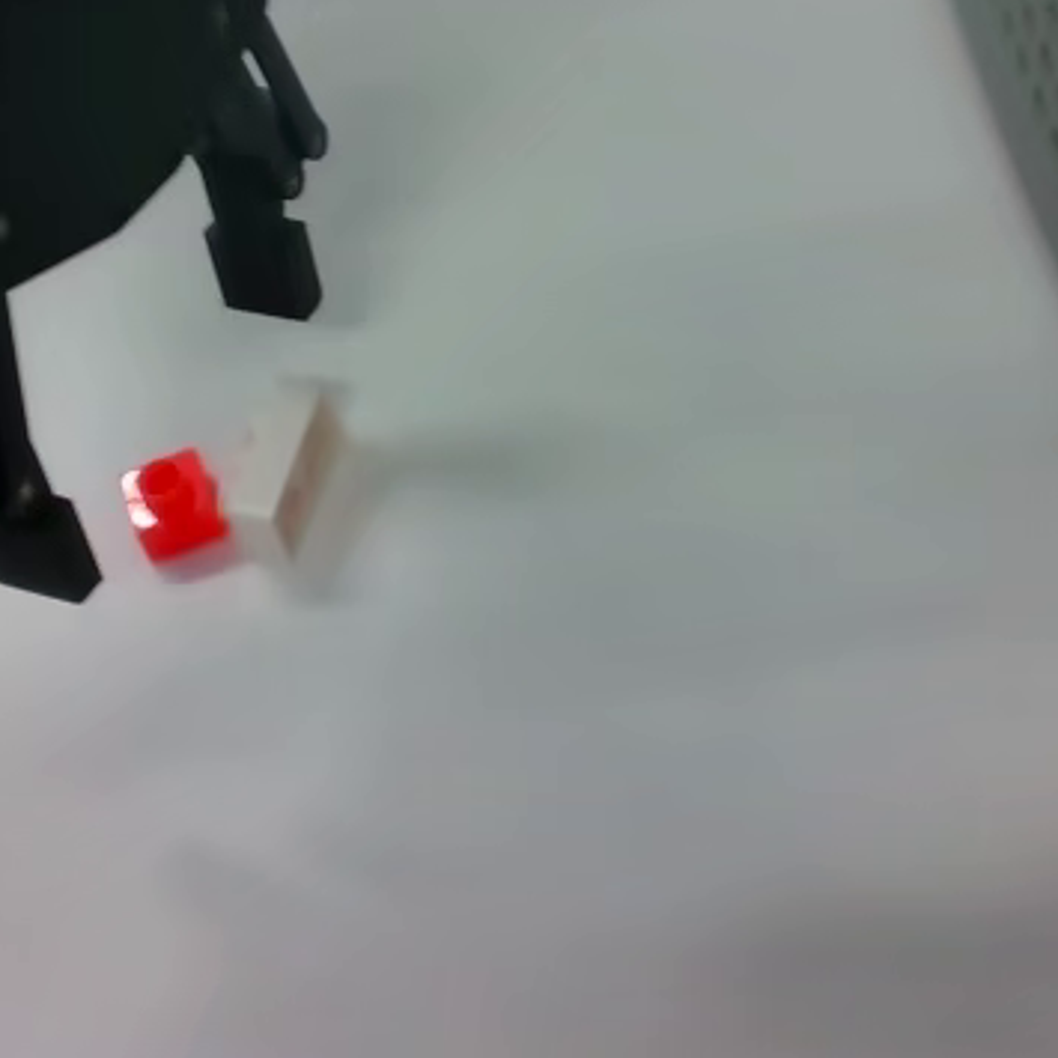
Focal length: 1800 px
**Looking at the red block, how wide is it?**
17mm

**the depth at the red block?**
331mm

